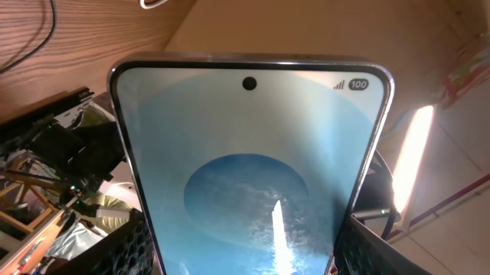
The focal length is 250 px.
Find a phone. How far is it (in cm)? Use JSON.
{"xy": [250, 127], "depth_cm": 6.5}
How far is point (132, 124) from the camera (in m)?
0.065
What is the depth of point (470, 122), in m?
2.199
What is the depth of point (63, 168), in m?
0.413
